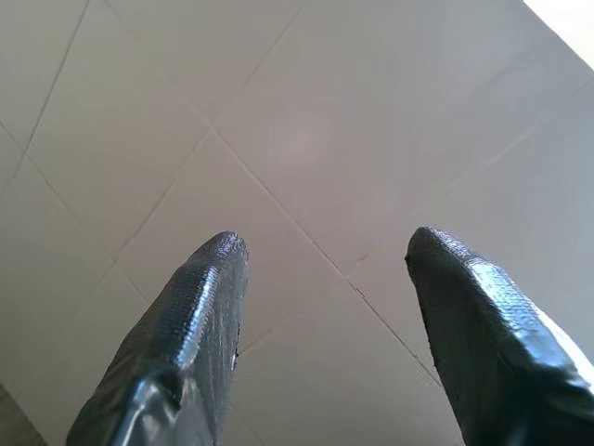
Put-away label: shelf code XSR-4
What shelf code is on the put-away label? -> The shelf code is XSR-4.
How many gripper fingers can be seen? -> There are two gripper fingers in view.
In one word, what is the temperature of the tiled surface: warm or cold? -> I can't tell; a photo doesn't show how warm or cold the surface is.
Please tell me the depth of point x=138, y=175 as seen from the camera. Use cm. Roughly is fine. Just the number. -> 43
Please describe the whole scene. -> Dark, shiny gripper fingers reach in from the bottom of the photo. Behind them is a pale surface covered in large tiles, with thin lines running diagonally between them. A bright white area shows in the top right corner.
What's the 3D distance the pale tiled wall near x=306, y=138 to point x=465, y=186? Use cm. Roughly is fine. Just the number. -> 14
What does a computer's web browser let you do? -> View and use websites.
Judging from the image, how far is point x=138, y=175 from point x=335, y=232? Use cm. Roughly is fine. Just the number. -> 24
